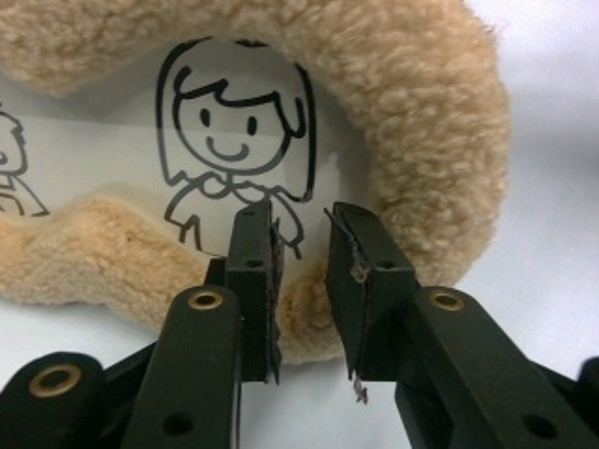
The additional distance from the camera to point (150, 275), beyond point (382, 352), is 4.6 cm.
